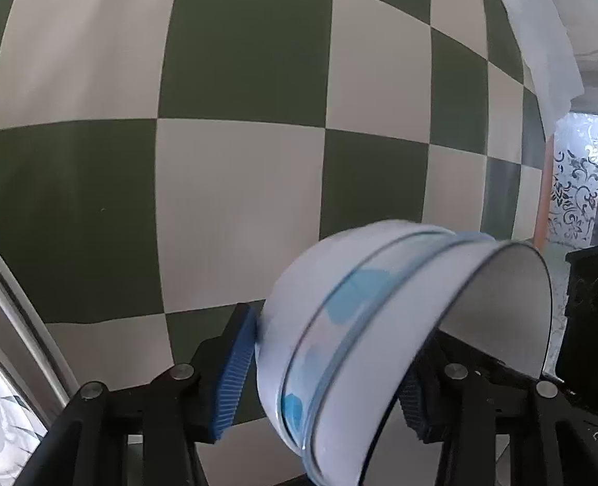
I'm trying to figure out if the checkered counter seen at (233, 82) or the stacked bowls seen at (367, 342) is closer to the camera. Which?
stacked bowls
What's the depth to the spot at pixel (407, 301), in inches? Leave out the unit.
2.9
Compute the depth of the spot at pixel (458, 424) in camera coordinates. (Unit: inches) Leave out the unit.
2.2
